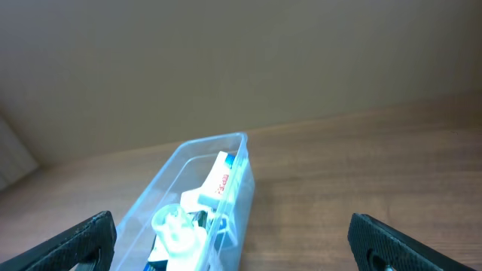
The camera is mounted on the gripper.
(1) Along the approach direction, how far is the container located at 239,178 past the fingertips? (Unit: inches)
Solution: 9.1 in.
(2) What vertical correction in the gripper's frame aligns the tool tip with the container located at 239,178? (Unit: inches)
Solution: 5.5 in down.
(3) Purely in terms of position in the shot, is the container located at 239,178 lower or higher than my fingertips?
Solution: Higher.
